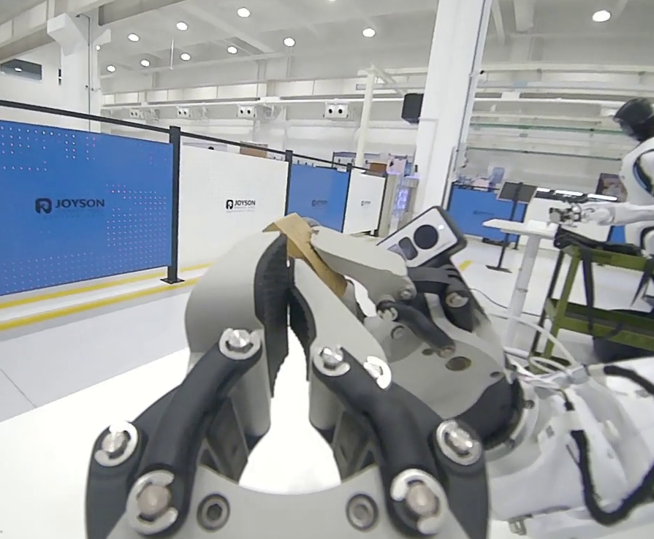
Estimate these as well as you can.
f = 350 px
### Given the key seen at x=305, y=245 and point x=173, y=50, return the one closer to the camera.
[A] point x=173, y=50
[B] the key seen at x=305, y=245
B

